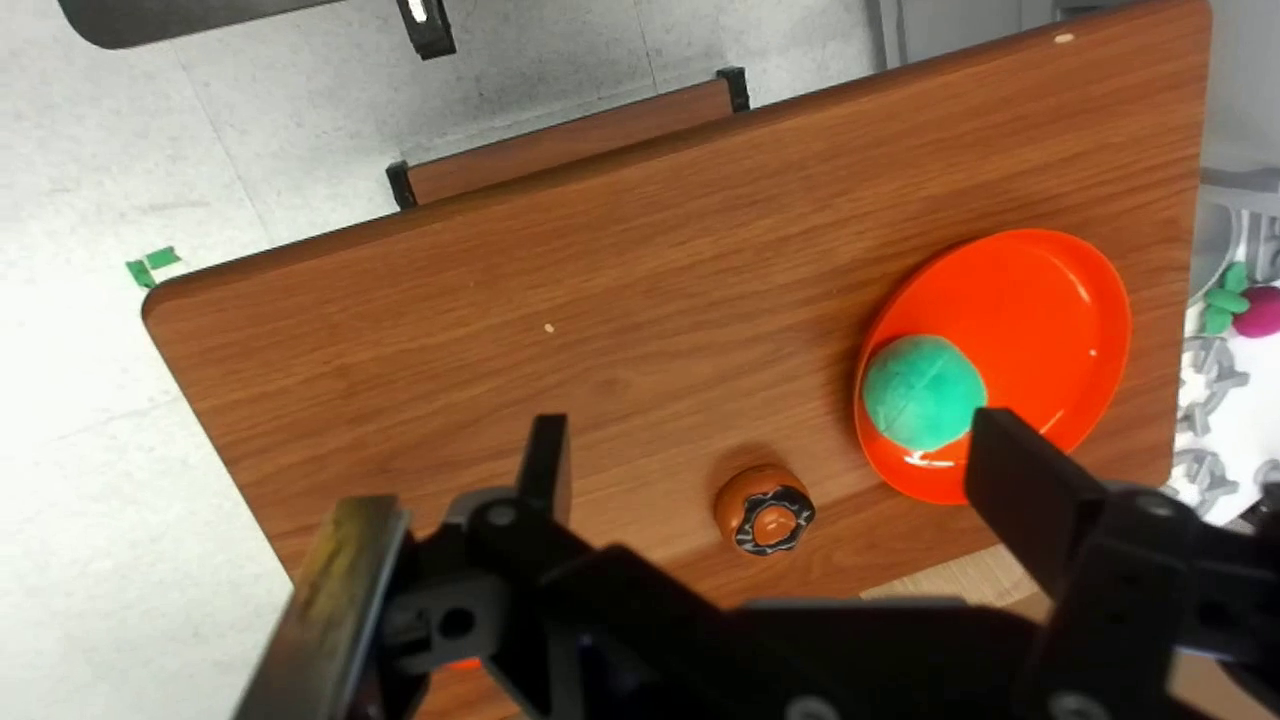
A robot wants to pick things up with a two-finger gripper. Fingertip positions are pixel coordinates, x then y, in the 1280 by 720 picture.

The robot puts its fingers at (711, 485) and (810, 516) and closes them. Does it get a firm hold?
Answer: Yes

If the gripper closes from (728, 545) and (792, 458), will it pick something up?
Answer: Yes

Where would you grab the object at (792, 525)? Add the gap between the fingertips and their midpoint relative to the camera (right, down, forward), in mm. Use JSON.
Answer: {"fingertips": [[705, 536], [812, 471]], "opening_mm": 82, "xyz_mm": [75, 92, 481]}

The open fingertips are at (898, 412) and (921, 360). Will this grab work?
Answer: No

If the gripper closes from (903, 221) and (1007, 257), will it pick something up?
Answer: No

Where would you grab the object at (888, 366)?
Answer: [[881, 443], [939, 325]]

